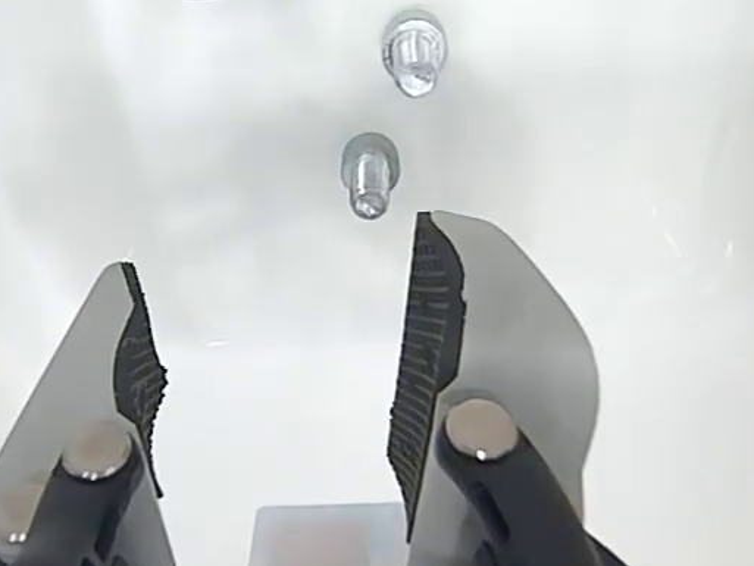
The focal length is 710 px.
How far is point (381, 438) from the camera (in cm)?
21.0
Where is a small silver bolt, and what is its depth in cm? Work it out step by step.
Pixel: (412, 37)
Opposite edges: (414, 9), (414, 97)
Size in pixels = 97 - 9 = 88 px
True size: about 1.7 cm
Depth = focal length * true size / size in pixels = 710 * 1.7 / 88 = 13.7 cm
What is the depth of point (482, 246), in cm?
11.1
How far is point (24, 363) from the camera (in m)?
0.200
